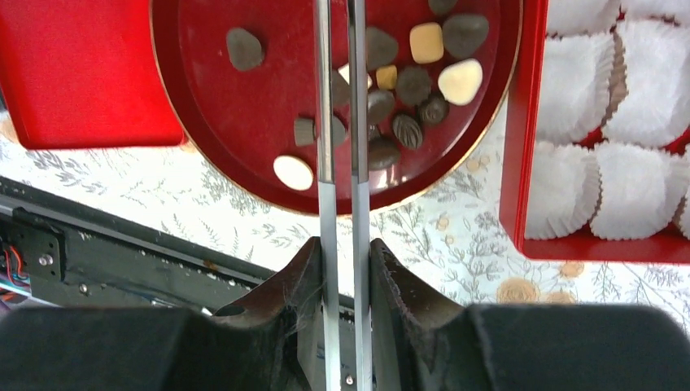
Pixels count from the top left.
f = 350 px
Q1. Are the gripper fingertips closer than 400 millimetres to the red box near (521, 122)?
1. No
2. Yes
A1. 2

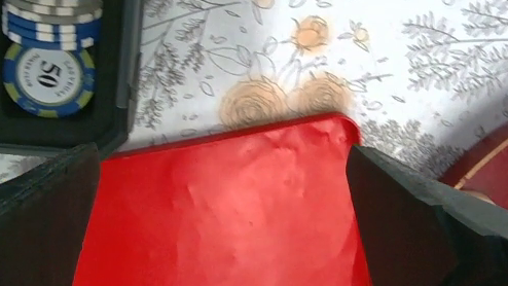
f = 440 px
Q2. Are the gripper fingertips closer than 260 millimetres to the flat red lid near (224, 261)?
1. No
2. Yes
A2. 2

